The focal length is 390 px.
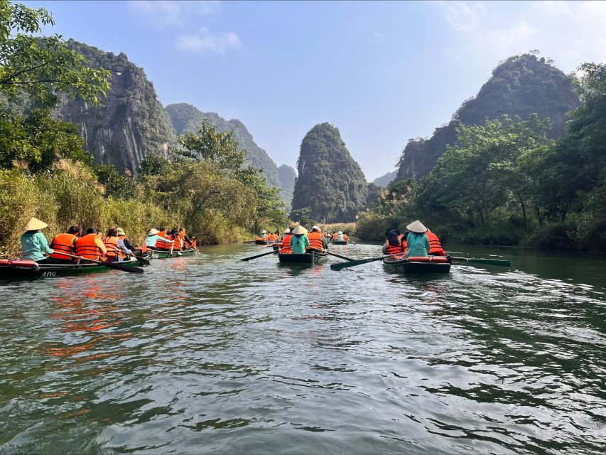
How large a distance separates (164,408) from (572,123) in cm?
2419

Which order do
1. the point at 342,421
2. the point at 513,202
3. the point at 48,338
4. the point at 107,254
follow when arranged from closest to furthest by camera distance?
the point at 342,421, the point at 48,338, the point at 107,254, the point at 513,202

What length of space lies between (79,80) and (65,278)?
567 cm

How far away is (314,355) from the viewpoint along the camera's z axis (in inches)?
169

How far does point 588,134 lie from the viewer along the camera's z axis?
1889 cm

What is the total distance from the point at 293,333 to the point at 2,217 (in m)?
10.1

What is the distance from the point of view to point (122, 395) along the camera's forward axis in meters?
3.26

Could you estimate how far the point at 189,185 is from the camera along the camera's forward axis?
94.1 feet

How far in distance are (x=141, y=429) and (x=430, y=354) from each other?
3.03 m

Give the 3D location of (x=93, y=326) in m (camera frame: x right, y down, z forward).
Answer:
(-2.94, 1.39, 5.44)

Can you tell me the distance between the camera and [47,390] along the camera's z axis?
10.9ft

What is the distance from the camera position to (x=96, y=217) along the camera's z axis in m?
14.5

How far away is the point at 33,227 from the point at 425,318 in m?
9.54

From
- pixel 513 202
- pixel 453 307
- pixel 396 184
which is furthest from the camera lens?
pixel 396 184

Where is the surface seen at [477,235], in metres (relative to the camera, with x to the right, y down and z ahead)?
(13.46, 0.63, 29.97)

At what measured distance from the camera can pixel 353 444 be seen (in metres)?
2.52

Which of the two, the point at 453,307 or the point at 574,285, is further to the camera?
the point at 574,285

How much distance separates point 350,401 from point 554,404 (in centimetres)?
163

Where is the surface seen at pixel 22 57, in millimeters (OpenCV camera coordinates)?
(-7989, -4823, 11031)

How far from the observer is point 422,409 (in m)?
3.04

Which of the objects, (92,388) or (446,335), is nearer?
(92,388)

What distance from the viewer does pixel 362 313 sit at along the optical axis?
6410 millimetres

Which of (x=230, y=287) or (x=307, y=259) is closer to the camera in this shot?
(x=230, y=287)
